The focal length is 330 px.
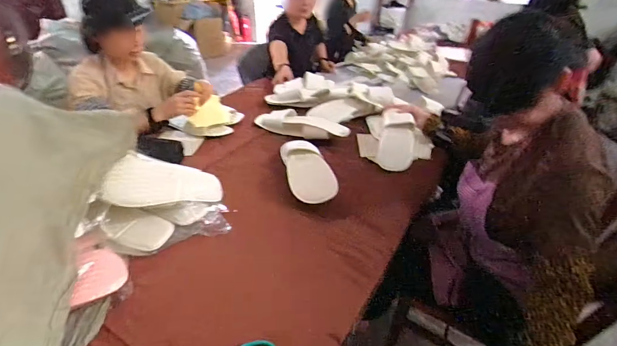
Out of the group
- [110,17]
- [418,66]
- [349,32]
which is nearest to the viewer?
[110,17]

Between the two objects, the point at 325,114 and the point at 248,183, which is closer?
the point at 248,183

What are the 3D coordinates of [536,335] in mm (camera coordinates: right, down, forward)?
(469, 335, 684)

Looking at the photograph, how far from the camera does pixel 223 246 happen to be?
2.420ft

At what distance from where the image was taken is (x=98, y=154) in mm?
688

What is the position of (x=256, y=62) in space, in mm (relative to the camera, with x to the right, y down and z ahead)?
(-350, -754, 2261)

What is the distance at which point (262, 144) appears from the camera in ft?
3.675

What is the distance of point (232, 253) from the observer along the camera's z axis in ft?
2.383

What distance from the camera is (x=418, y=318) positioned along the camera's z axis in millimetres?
1055

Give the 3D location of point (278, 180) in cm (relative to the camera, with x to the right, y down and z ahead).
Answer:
(-8.3, 2.0, 91.6)

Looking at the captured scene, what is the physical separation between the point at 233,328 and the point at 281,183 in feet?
1.304

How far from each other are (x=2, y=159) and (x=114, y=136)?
0.667ft

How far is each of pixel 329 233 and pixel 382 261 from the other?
135 millimetres

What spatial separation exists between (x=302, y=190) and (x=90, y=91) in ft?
2.959

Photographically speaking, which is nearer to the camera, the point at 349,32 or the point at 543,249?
the point at 543,249

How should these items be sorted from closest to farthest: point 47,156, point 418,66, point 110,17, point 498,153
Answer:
point 47,156 < point 498,153 < point 110,17 < point 418,66

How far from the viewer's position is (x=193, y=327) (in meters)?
0.596

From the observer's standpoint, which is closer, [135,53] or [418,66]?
[135,53]

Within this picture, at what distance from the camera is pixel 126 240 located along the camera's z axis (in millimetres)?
710

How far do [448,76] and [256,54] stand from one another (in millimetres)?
1239

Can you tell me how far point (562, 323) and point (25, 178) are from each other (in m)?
1.048

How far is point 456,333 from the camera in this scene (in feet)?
3.055

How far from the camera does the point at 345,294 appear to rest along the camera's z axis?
64.8 cm
